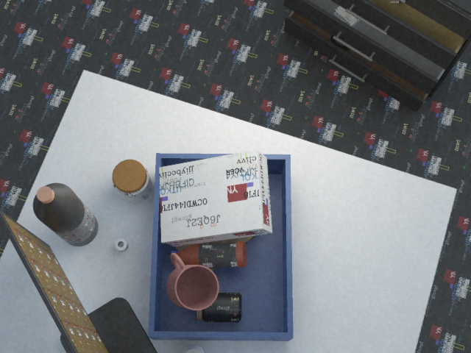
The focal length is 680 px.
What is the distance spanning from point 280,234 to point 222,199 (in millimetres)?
222

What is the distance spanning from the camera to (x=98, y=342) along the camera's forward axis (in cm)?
138.1

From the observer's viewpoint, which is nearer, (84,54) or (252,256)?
(252,256)

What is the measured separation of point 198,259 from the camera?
4.906 feet

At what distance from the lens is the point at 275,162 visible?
5.064ft

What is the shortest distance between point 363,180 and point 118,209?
1.922 feet

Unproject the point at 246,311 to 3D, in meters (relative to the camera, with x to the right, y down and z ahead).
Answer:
(0.026, 0.305, 1.543)

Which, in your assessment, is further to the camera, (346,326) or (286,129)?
(286,129)

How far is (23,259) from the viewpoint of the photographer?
45.56 inches

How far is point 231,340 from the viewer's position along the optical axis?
4.937 ft

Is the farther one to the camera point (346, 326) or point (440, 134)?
point (440, 134)

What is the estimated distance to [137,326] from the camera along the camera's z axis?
1.526 m

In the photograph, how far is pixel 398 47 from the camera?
2.457 m

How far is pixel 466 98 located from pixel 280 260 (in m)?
1.443

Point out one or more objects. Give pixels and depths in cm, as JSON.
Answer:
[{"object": "bottle", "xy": [65, 214], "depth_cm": 135.5}]

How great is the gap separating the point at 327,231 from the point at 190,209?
1.129ft

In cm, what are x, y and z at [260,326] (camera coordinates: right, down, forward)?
(5.7, 33.7, 153.4)

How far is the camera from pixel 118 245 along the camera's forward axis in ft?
5.157
